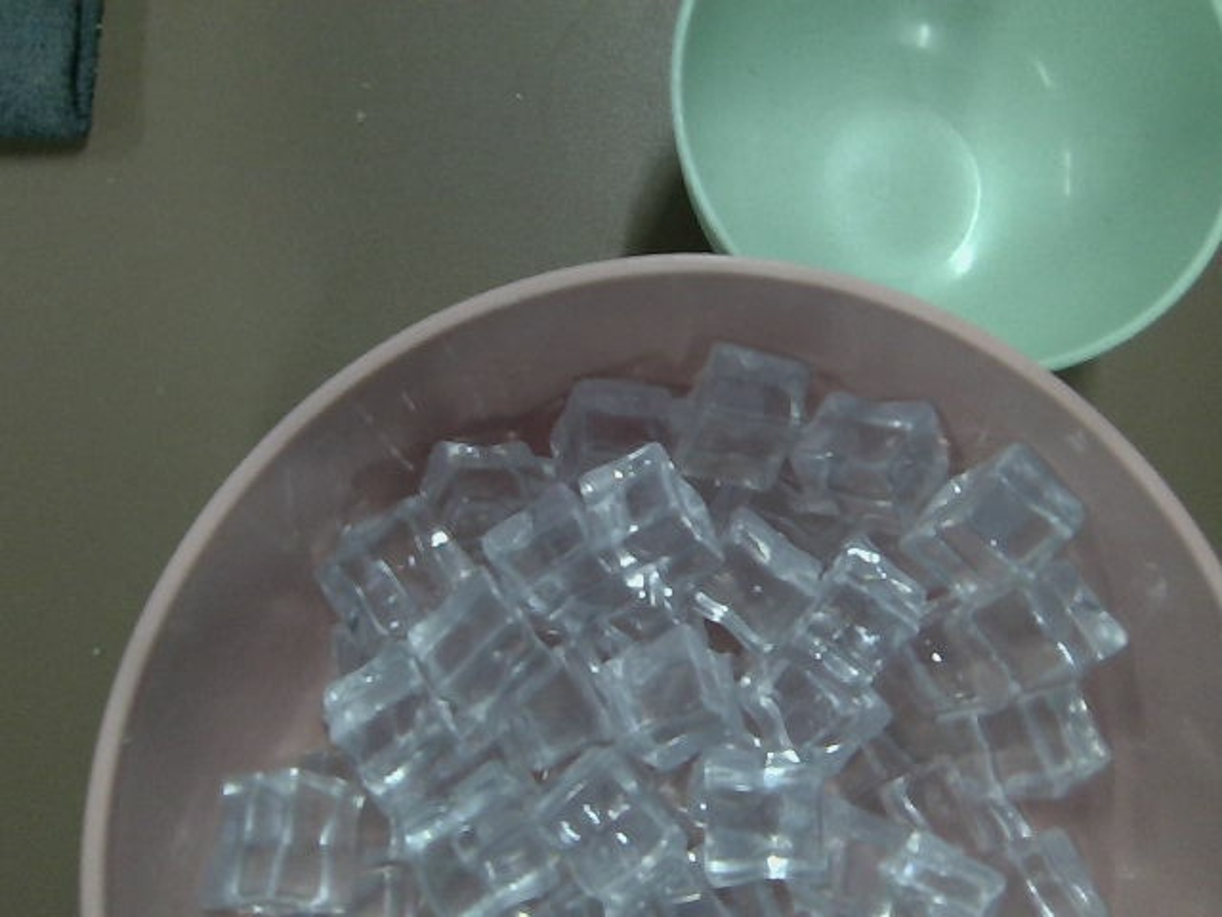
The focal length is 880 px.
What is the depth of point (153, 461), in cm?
24.5
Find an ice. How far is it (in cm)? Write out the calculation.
Position in the image: (287, 845)
Edges: (220, 836), (356, 847)
Size in pixels = √((356 - 220)² + (847 - 836)²) = 136 px
Actual size ≈ 2.5 cm
Depth = focal length · actual size / size in pixels = 880 · 2.5 / 136 = 16.2 cm
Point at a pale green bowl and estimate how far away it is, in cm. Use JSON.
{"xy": [1003, 161], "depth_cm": 25.2}
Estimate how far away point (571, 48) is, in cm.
26.2
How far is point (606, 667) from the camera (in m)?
0.19
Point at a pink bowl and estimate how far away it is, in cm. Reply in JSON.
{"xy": [218, 686], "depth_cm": 16.6}
